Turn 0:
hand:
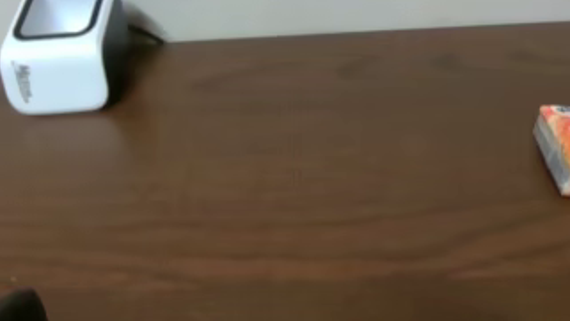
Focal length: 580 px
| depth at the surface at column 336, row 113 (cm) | 47.2 |
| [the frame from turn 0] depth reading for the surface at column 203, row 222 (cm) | 37.9 |
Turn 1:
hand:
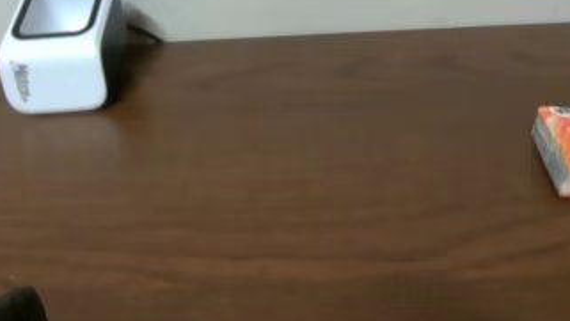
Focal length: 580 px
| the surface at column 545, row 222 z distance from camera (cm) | 34.4 |
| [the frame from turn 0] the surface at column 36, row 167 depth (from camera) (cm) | 45.0 |
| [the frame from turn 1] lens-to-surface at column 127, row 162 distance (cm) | 44.3 |
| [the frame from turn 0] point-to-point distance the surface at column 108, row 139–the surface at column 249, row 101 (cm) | 11.8 |
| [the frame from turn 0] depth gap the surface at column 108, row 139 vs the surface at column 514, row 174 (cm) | 9.0 |
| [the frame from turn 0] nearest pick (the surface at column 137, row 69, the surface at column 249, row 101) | surface at column 249, row 101 |
